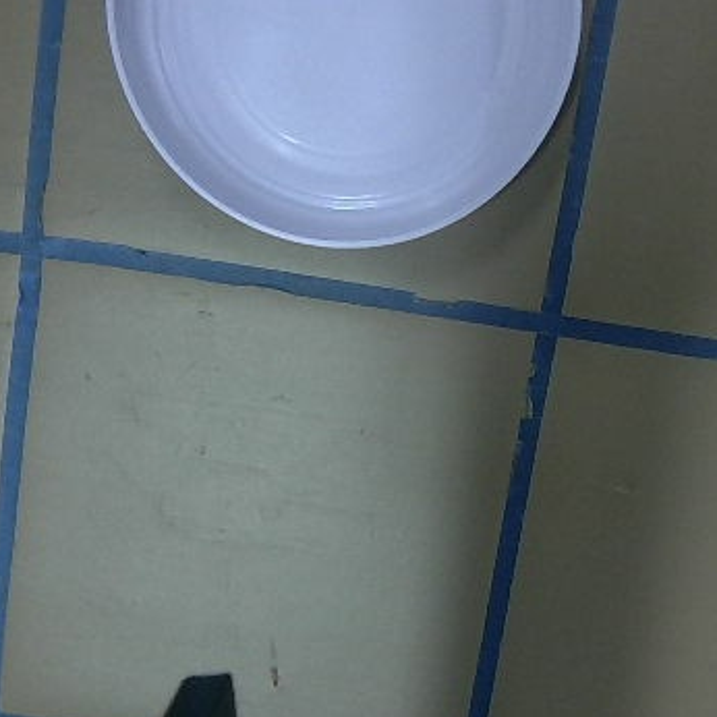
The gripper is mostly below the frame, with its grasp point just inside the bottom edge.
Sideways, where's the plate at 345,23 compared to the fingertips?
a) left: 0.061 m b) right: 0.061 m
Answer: a) left: 0.061 m
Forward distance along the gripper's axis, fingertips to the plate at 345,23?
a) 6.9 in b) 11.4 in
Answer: b) 11.4 in
